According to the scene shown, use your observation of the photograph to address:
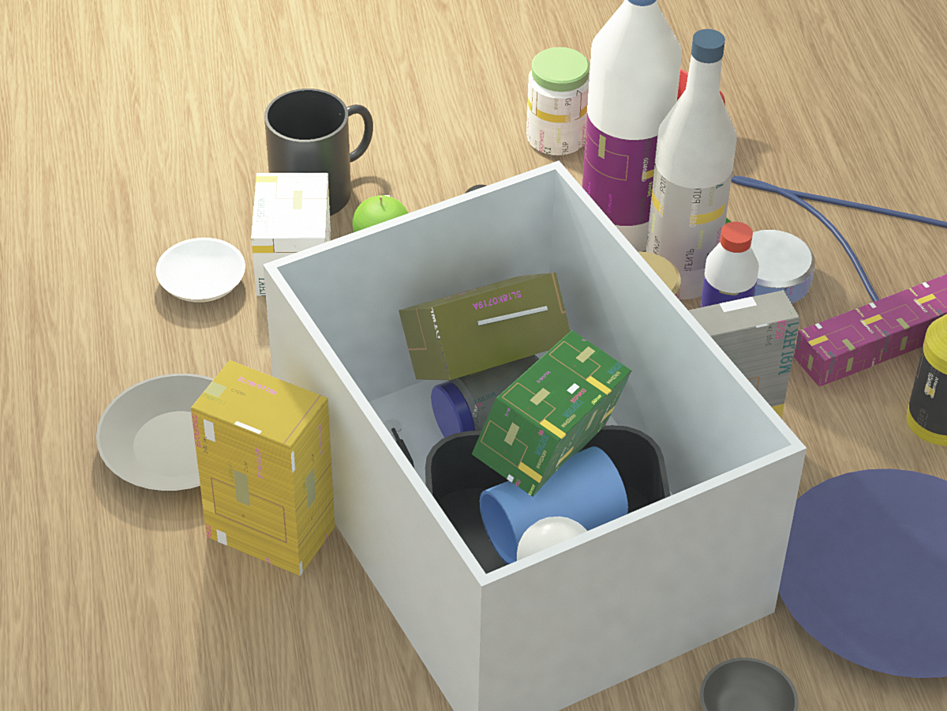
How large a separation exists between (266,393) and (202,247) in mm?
400

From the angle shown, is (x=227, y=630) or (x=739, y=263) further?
(x=739, y=263)

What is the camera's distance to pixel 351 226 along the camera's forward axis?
2177 millimetres

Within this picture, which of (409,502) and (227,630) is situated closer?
(409,502)

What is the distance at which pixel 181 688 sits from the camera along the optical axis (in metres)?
1.770

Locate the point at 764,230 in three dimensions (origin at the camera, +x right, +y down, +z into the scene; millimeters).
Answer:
(299, -129, 2129)

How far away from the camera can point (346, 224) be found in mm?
2178

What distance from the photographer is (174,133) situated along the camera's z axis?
2.276m

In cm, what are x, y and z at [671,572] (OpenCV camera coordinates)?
(16.2, 17.8, 170.1)

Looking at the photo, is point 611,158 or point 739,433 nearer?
point 739,433

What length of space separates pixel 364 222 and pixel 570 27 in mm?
453

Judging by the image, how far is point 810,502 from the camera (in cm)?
189.7

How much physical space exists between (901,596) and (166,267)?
80.3 cm

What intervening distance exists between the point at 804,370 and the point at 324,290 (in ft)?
1.634

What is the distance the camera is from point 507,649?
65.10 inches

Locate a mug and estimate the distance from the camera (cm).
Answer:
(563, 495), 178.6 cm

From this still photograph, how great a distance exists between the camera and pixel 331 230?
217.2 cm

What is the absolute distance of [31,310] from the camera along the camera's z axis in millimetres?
2083
